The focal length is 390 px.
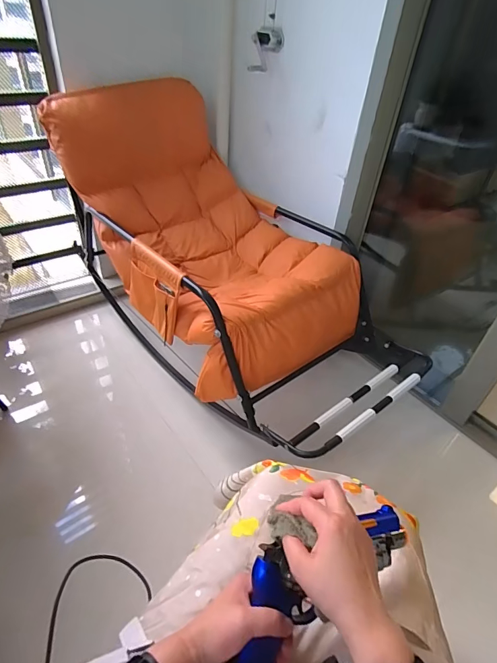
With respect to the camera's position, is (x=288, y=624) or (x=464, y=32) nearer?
(x=288, y=624)

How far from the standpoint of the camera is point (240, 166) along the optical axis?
1607 mm

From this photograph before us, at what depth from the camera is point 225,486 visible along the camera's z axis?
0.81 metres

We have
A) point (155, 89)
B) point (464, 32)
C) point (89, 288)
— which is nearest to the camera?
point (155, 89)

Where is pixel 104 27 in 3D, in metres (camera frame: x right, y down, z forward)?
(-0.474, -0.996, 1.280)

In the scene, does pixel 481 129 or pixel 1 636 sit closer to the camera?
pixel 1 636

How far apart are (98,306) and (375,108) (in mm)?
1324

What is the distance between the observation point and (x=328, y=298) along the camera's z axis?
1163 millimetres

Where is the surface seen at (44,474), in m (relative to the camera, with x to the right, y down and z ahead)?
(-0.810, 0.566, 1.550)

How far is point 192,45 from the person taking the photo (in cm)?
137.3

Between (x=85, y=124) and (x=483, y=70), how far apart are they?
205.8 centimetres

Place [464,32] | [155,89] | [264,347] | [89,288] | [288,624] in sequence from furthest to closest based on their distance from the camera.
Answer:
[464,32] > [89,288] > [155,89] > [264,347] > [288,624]

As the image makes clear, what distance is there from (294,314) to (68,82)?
109.2cm

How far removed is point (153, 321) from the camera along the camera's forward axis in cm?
118.7

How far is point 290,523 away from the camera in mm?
419

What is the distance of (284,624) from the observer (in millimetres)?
399

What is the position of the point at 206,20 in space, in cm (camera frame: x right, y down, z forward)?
(-14.3, -105.9, 132.8)

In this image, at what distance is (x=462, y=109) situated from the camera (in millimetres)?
2193

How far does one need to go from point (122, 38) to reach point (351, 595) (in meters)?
1.65

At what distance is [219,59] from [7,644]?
207.5 centimetres

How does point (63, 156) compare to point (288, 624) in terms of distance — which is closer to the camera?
point (288, 624)

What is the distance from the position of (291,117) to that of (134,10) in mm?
621

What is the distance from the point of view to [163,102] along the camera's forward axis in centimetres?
134.7
